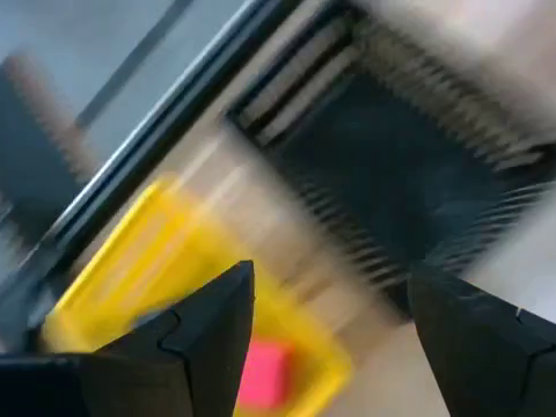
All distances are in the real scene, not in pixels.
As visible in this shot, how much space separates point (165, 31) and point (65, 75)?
486 mm

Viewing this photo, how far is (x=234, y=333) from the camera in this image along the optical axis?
0.083m

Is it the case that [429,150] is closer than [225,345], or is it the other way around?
[225,345]

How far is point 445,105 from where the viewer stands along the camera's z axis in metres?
0.216

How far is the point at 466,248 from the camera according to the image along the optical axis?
0.201 metres

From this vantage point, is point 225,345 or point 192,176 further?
point 192,176

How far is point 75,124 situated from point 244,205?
150.5 cm

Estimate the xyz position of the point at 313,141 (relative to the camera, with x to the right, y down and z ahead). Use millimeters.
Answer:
(25, -46, 257)

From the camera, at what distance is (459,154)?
220 mm

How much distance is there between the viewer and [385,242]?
227 mm

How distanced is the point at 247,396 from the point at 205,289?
0.145 metres

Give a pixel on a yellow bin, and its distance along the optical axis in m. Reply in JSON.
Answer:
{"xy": [145, 289], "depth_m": 0.273}

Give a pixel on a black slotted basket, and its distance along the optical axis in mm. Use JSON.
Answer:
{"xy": [411, 198], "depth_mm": 226}

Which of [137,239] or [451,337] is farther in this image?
[137,239]

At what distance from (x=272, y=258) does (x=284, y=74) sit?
0.387ft

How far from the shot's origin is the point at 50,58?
64.58 inches

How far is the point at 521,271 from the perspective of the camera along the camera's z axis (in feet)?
0.647

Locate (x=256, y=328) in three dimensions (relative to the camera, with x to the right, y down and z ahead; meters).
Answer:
(-0.014, 0.079, 0.246)

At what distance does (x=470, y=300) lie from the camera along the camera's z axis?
0.248ft
